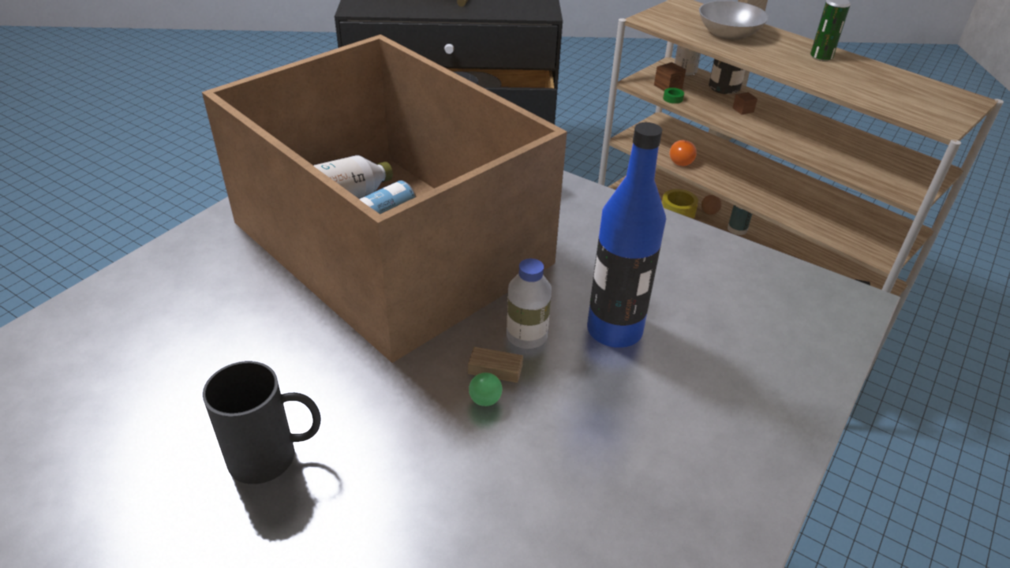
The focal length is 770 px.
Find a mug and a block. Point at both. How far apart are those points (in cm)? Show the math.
Mug: at (258, 430), depth ≈ 78.1 cm
Block: at (495, 364), depth ≈ 94.8 cm
Offset across the image ≈ 24.5 cm
Depth offset = 94.8 - 78.1 = 16.7 cm
Straight-line distance = √(offset across the image² + depth offset²) = √(24.5² + 16.7²) = 29.7 cm
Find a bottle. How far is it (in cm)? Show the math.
Position in the image: (529, 306)
Edges: (507, 302), (550, 304)
Size in the image = √((550 - 507)² + (304 - 302)²) = 43 px
Actual size ≈ 5.3 cm
Depth = focal length × actual size / size in the image = 770 × 5.3 / 43 = 94.9 cm
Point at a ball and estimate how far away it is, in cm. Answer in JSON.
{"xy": [485, 389], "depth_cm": 89.7}
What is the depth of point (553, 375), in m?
0.963
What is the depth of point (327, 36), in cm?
395.3
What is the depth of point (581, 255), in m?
1.148
